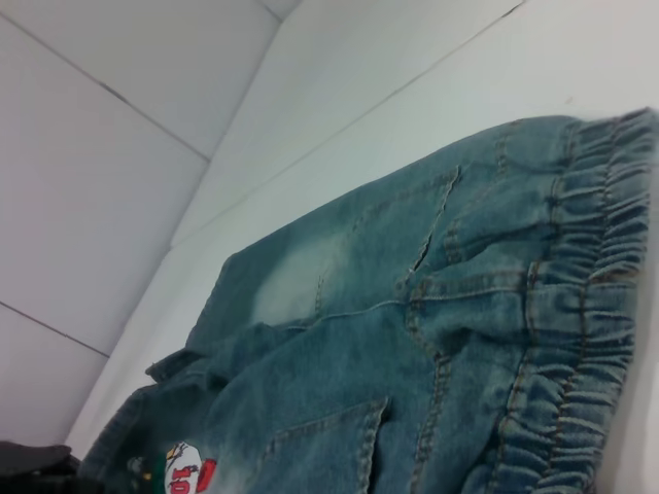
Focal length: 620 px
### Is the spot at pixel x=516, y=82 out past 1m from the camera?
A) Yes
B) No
B) No

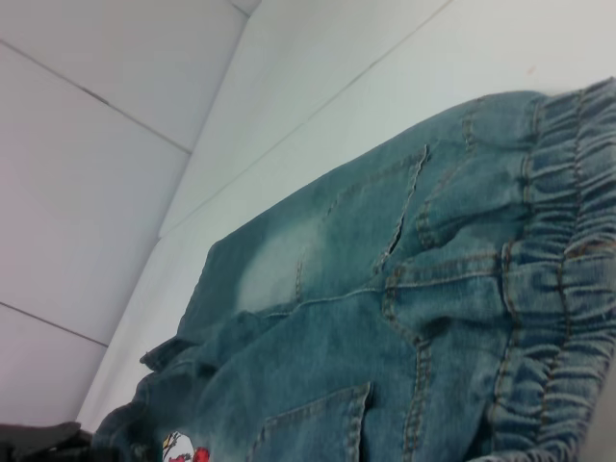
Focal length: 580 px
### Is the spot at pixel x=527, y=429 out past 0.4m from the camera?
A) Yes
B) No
B) No

